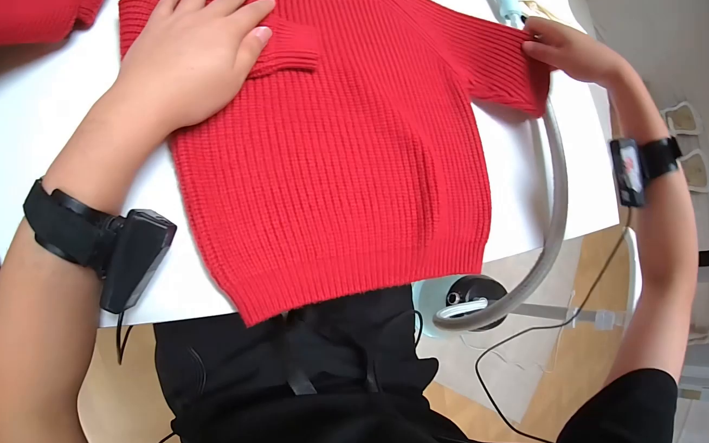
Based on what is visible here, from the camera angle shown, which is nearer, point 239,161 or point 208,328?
point 239,161

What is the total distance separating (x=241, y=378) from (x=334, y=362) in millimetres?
121

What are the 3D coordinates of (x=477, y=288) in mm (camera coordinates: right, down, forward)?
(406, 209, 1014)

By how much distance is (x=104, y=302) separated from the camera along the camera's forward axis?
158 millimetres

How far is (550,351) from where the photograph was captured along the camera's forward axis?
1.43 meters

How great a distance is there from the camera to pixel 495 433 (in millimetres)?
1257

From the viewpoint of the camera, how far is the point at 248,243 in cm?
23.1

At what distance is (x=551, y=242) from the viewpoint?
1.261 feet

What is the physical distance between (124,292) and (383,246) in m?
0.20

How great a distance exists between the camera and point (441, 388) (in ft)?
3.80

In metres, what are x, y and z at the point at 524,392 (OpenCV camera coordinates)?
(0.896, 0.829, 1.358)

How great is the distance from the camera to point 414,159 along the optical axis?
0.976 ft

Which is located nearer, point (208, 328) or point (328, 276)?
point (328, 276)

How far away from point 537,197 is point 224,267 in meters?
0.40

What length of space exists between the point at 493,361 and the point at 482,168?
117.4cm

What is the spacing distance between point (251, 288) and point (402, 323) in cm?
32.8

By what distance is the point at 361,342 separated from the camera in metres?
0.41

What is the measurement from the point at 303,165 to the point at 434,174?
0.394 feet

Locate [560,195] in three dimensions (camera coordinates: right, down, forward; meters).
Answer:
(0.278, -0.037, 0.381)

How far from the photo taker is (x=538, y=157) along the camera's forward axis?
0.41 metres
